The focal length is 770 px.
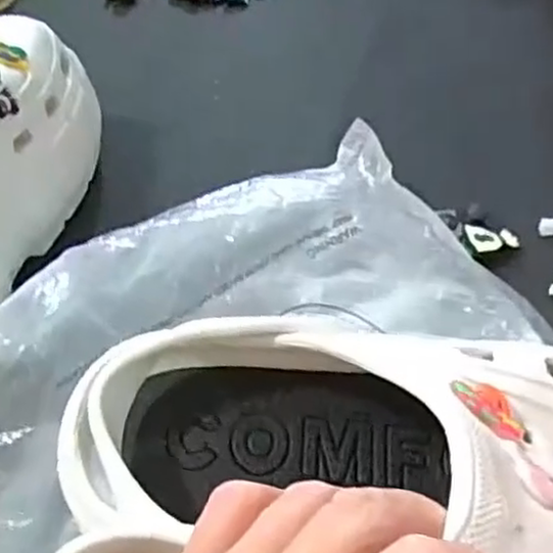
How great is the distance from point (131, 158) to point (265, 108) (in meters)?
0.11

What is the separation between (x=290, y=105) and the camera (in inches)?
21.87

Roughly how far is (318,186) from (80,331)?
14.9 centimetres

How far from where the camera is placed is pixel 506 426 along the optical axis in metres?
0.26

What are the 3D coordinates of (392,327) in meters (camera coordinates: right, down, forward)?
(0.052, 0.024, 0.355)

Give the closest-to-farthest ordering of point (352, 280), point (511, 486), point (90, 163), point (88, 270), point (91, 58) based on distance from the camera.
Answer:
point (511, 486), point (88, 270), point (352, 280), point (90, 163), point (91, 58)

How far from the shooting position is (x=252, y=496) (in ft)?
0.66

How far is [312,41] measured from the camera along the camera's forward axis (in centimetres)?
59.8

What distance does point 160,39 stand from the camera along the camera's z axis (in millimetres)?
593

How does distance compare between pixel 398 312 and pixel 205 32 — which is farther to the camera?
pixel 205 32

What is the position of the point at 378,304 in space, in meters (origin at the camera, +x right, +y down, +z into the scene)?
(0.050, 0.014, 0.381)

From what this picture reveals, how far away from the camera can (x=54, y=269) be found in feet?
1.15

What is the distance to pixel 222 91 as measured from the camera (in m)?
0.56

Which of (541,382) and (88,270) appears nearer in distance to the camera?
(541,382)

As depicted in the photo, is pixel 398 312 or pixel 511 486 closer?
pixel 511 486

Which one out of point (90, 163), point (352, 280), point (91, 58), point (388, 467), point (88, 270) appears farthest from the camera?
point (91, 58)

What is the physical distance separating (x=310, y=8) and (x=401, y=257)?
0.997ft

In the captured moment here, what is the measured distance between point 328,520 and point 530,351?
0.14m

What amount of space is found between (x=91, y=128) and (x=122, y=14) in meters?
0.18

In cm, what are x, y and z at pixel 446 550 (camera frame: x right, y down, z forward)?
(3.4, 5.6, 15.6)

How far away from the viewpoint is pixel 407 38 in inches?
23.39

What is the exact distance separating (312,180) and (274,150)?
0.13 m

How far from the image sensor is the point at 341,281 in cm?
39.4
